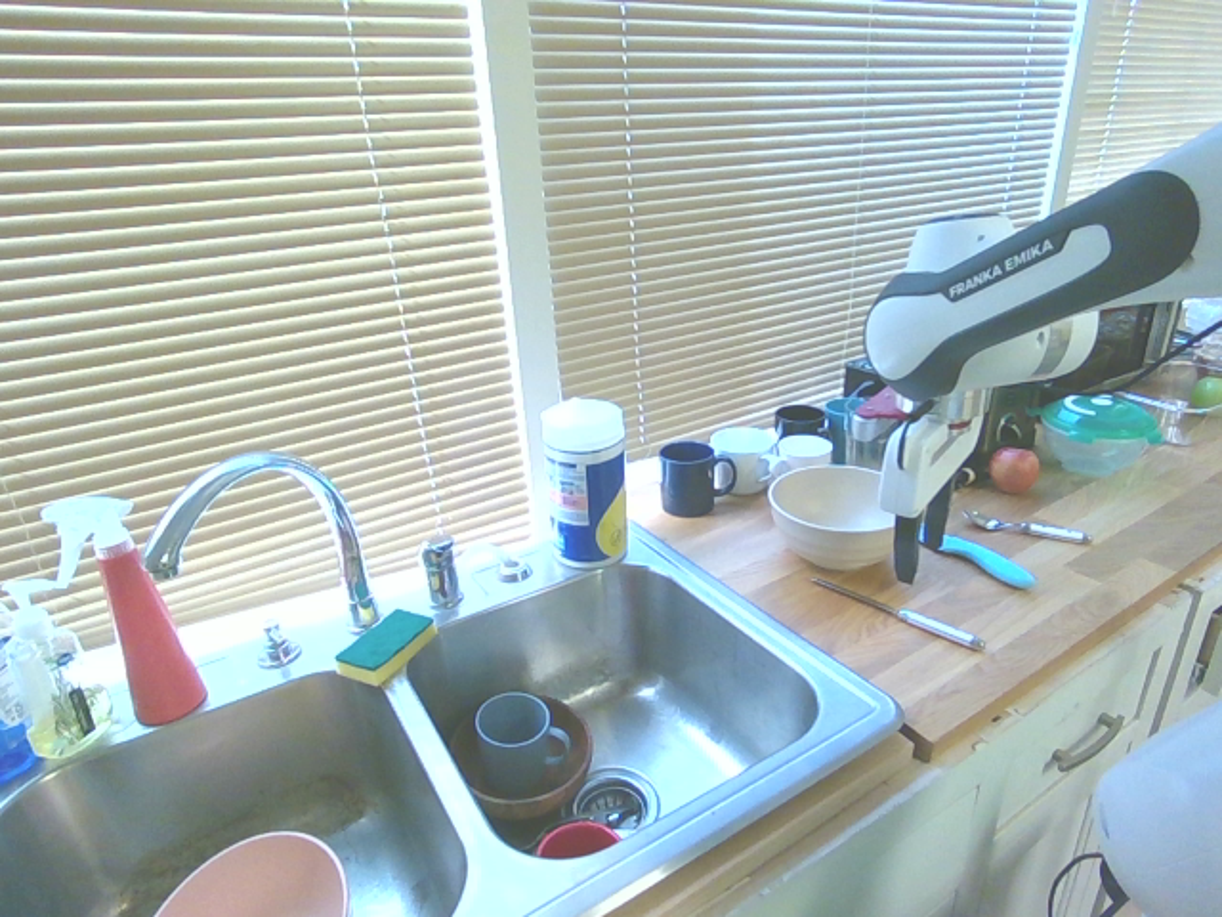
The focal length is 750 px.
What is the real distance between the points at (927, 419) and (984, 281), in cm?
22.1
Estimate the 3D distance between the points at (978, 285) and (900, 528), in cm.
29.8
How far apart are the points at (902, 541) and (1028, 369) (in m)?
0.223
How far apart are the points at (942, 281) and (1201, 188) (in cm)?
15.9
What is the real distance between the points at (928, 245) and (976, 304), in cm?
16.7
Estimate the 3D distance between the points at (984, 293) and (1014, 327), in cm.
3.1
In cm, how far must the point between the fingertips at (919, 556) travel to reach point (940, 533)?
4.2
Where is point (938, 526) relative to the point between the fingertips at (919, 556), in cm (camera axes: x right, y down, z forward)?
2.8, -3.1, 1.7
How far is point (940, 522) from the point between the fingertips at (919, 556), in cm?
4.7
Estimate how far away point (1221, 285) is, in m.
0.405
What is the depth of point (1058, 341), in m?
0.564
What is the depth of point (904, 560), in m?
0.747
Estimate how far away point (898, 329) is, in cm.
56.2
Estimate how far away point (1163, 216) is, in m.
0.394
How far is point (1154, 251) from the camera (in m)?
0.400
